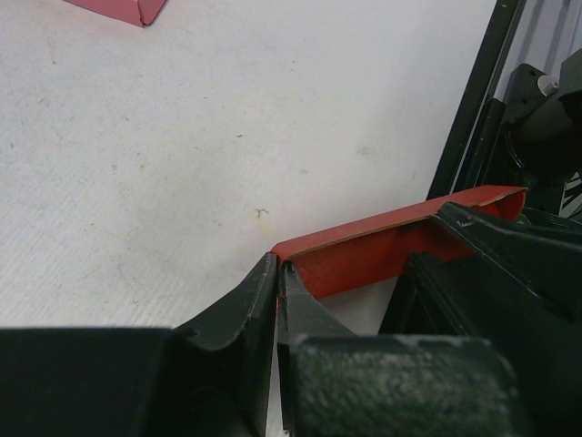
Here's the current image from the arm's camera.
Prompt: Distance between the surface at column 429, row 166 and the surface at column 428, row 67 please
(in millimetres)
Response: 101 mm

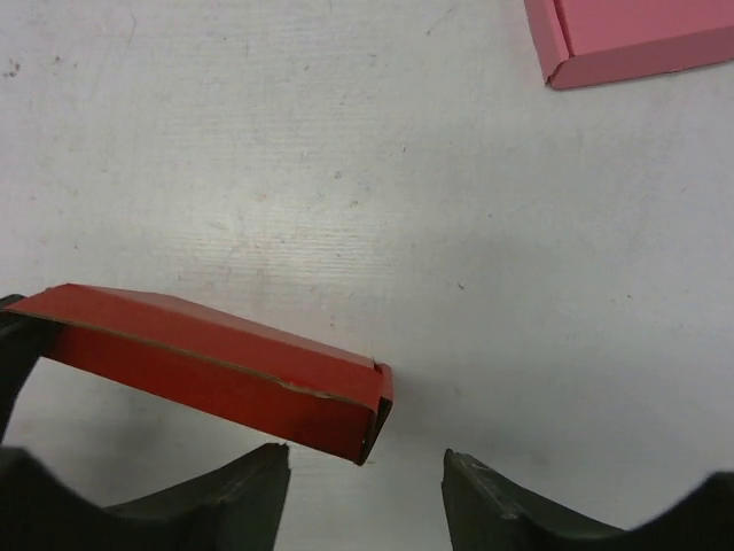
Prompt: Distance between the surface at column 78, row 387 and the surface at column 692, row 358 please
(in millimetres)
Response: 294 mm

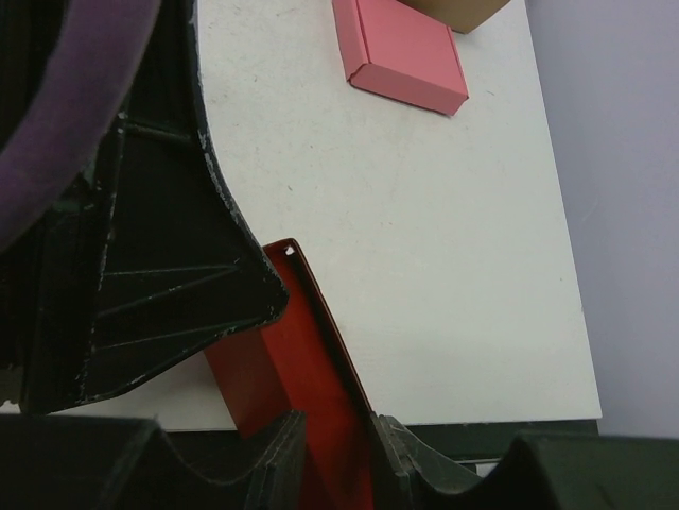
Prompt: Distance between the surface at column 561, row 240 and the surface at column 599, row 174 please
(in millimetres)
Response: 146 mm

